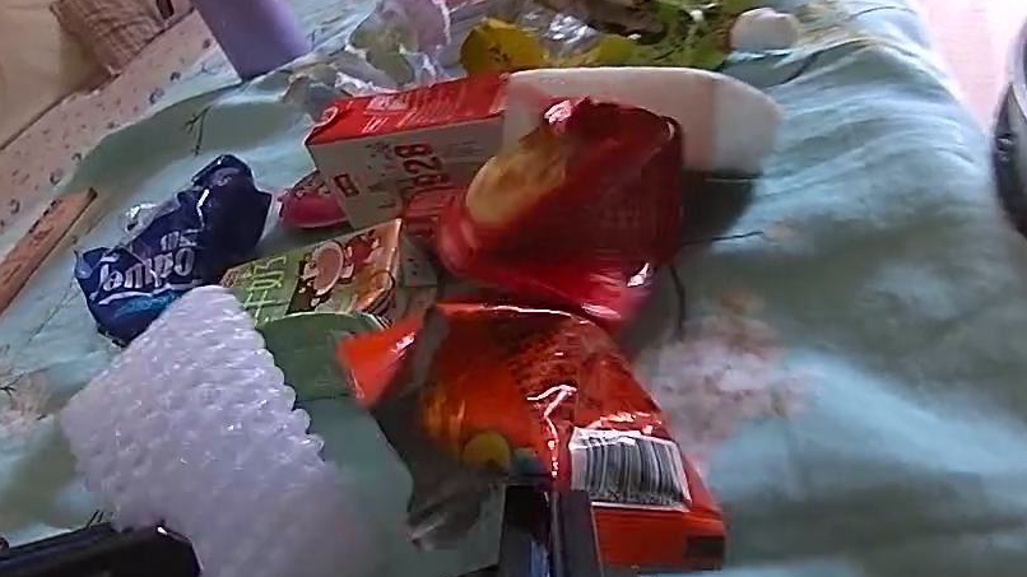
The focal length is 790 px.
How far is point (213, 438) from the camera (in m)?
0.164
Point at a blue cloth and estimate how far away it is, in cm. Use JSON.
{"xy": [933, 475], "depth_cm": 14.1}
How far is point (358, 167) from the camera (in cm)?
29.6
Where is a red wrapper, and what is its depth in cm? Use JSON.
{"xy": [571, 222], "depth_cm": 18.3}
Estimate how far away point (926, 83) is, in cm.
24.4
